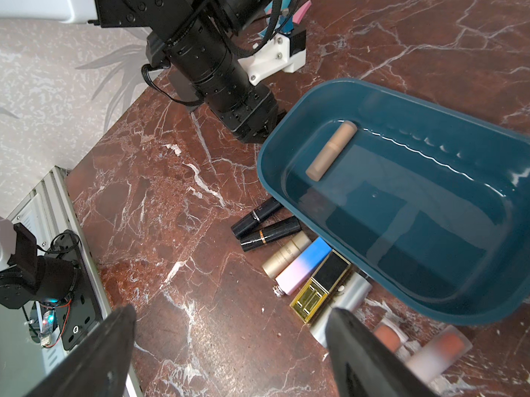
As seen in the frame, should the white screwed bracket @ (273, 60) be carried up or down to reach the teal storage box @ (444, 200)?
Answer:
down
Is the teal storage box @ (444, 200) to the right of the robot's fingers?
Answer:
Yes.
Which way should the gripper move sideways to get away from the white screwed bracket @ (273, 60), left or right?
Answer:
left
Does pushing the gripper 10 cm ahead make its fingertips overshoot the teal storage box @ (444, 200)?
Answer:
No.
